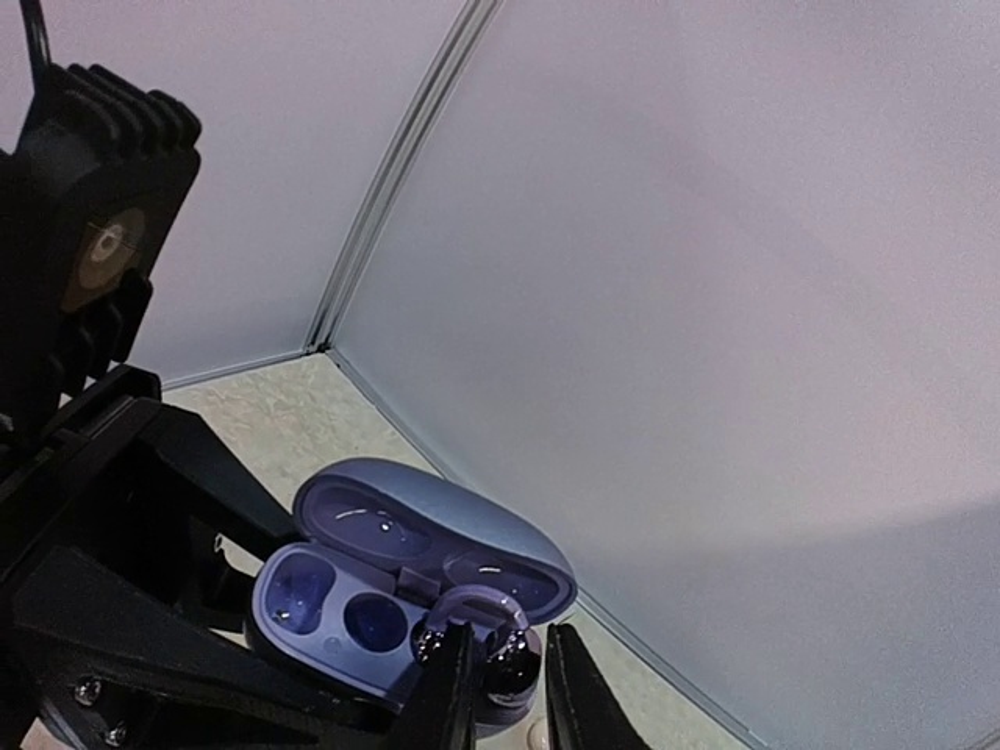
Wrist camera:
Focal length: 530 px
remaining stroke from the fingertips to the blue-purple charging case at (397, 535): 0.6 inches
in-plane offset from the gripper axis to the blue-purple charging case: 0.8 inches left and 0.7 inches up
